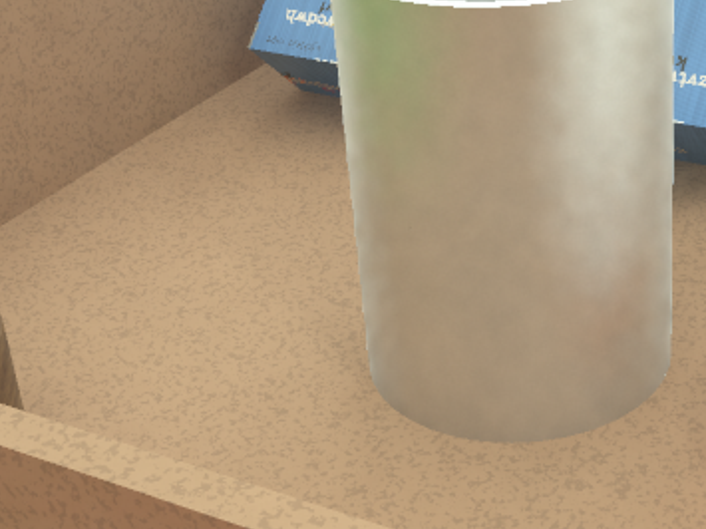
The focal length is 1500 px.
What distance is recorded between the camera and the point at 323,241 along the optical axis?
1.469 ft

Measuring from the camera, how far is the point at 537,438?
0.354 meters

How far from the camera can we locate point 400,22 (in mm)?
310

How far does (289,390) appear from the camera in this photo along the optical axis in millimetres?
383

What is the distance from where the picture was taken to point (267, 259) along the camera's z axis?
442 mm
